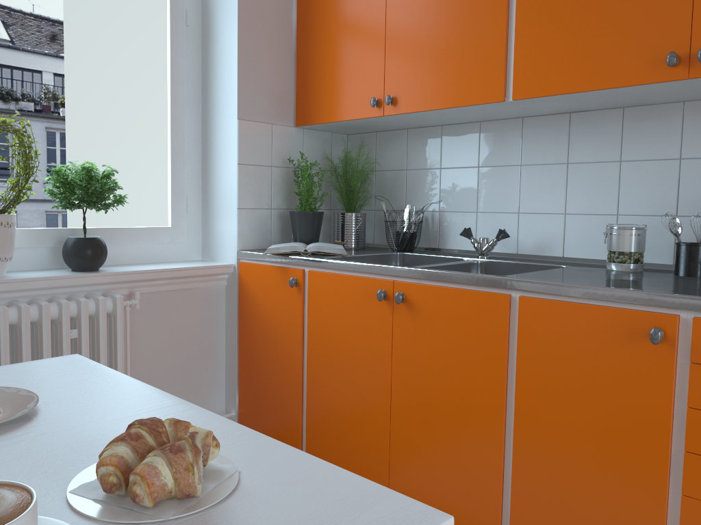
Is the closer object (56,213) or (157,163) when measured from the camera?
(56,213)

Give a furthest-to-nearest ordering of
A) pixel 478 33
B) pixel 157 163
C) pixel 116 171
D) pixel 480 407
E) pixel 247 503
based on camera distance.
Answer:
pixel 157 163
pixel 116 171
pixel 478 33
pixel 480 407
pixel 247 503

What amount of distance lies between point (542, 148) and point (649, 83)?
612 millimetres

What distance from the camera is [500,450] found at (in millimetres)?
1736

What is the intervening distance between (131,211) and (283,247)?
0.67 meters

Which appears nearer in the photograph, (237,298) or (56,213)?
(56,213)

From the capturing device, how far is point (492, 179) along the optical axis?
96.8 inches

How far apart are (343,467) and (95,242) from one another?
121cm

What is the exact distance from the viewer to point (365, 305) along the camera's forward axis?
208cm

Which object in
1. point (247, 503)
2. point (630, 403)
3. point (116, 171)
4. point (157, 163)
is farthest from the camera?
point (157, 163)

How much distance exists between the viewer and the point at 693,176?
6.41 ft

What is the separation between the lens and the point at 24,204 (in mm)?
2197

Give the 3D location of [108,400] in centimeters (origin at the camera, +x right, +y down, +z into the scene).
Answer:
(-32, 21, 87)

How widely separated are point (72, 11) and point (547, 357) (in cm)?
206

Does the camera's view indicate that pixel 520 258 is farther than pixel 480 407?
Yes

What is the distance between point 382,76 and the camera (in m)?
2.37

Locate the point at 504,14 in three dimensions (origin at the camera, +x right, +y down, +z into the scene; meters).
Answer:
(0.57, -0.80, 2.00)

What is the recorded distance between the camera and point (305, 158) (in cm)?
259

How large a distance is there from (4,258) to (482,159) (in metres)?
1.81

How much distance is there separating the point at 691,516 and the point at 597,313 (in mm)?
500

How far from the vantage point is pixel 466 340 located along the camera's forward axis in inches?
70.8

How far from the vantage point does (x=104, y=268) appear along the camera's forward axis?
7.58 feet

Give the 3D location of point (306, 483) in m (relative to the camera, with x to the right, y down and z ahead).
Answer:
(-0.03, 0.23, 0.62)
